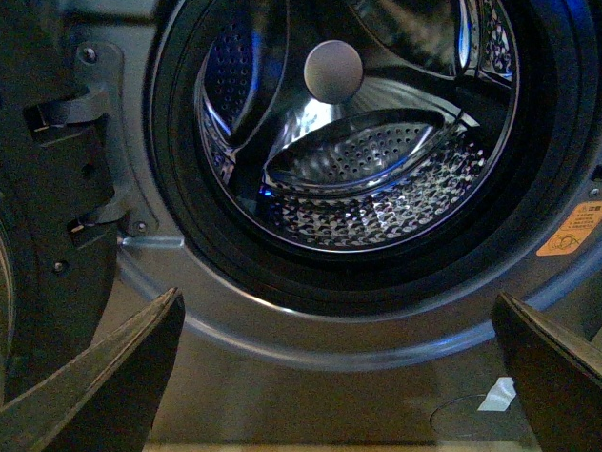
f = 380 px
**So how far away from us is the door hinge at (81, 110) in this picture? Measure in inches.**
10.3 inches

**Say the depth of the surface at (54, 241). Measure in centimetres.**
26.5 centimetres

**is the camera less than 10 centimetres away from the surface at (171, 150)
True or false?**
false

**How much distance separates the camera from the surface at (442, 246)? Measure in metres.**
0.431 metres

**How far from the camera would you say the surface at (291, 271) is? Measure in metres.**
0.424 metres

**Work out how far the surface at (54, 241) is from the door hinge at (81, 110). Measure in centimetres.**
9.4 centimetres

